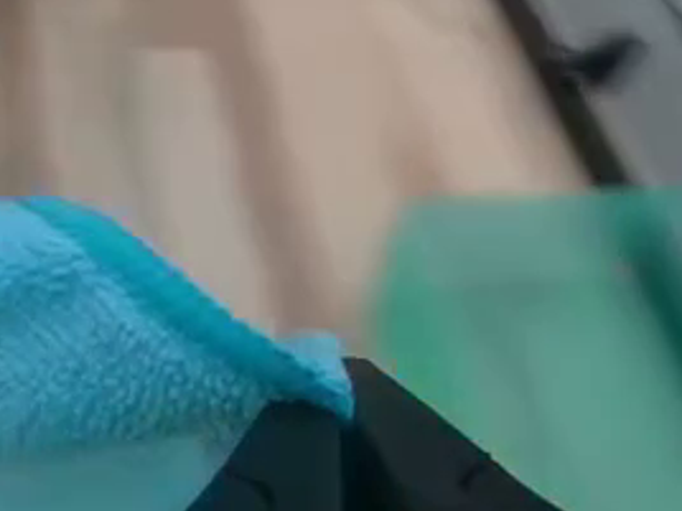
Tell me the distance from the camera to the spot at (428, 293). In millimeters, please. 447 millimeters
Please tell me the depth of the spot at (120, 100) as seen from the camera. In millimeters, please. 463 millimeters
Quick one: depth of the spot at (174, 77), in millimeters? 485 millimeters
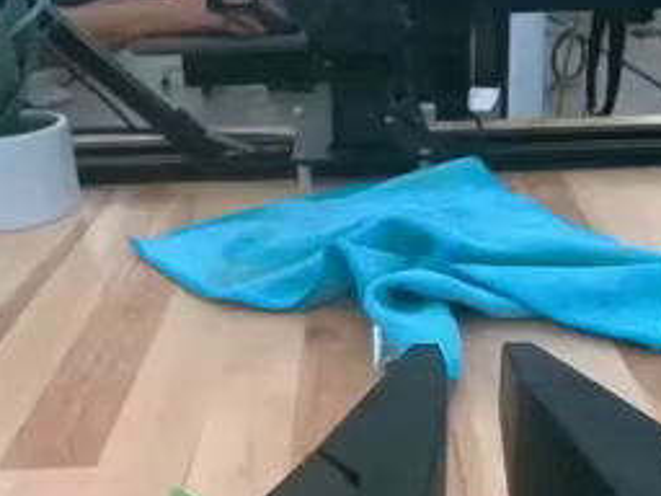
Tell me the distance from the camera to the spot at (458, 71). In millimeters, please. 1037 millimeters
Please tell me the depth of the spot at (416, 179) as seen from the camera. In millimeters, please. 655 millimeters
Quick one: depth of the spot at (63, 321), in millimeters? 520 millimeters
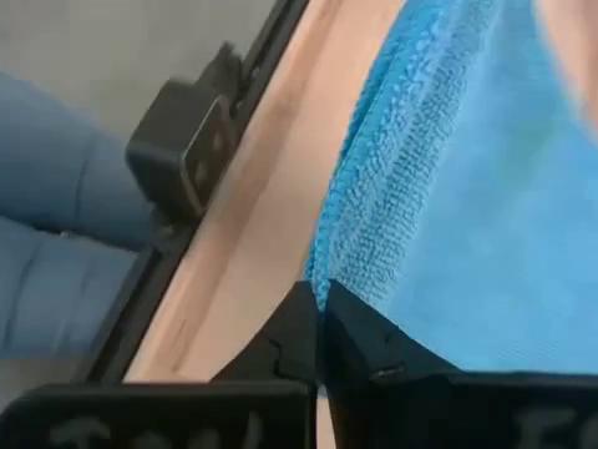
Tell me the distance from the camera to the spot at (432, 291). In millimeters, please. 193 millimeters
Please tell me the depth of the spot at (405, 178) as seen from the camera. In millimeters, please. 160 millimeters
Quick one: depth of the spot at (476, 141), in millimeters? 227 millimeters
